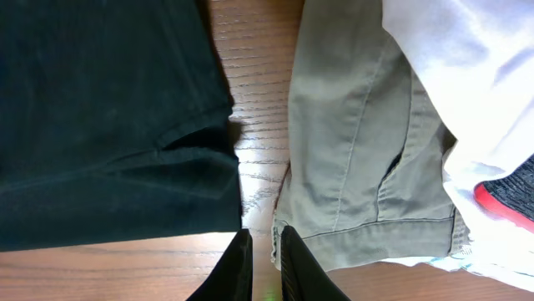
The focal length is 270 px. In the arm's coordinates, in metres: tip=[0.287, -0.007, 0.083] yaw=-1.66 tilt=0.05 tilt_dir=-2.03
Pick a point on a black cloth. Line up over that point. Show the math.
Black cloth: at (119, 160)
Going straight down, the gripper lands at: (258, 138)
Gap right in the picture ≈ -0.097 m
Gap up in the picture ≈ -0.016 m
Picture right, in the arm's axes = (cos(yaw), sin(yaw)) = (cos(-1.66), sin(-1.66)) = (-0.089, -0.996)
Picture up, in the arm's axes = (-sin(yaw), cos(yaw)) = (0.996, -0.089)
Move = gap right · picture right + gap up · picture up = -0.097 · (-0.089, -0.996) + (-0.016) · (0.996, -0.089) = (-0.007, 0.098) m
Target = tip + move = (0.287, -0.007) + (-0.007, 0.098) = (0.280, 0.091) m
Distance to move = √((-0.007)² + 0.098²) = 0.098 m
Lined up to begin with (within 0.02 m)? 0.098 ≥ 0.02, so no
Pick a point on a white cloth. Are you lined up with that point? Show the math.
White cloth: at (464, 38)
Going straight down, the gripper lands at: (258, 138)
Gap right in the picture ≈ 0.090 m
Gap up in the picture ≈ 0.066 m
Picture right, in the arm's axes = (cos(yaw), sin(yaw)) = (cos(-1.66), sin(-1.66)) = (-0.089, -0.996)
Picture up, in the arm's axes = (-sin(yaw), cos(yaw)) = (0.996, -0.089)
Move = gap right · picture right + gap up · picture up = 0.090 · (-0.089, -0.996) + 0.066 · (0.996, -0.089) = (0.058, -0.096) m
Target = tip + move = (0.287, -0.007) + (0.058, -0.096) = (0.345, -0.103) m
Distance to move = √(0.058² + (-0.096)²) = 0.112 m
Lined up (within 0.02 m)? 0.112 ≥ 0.02, so no
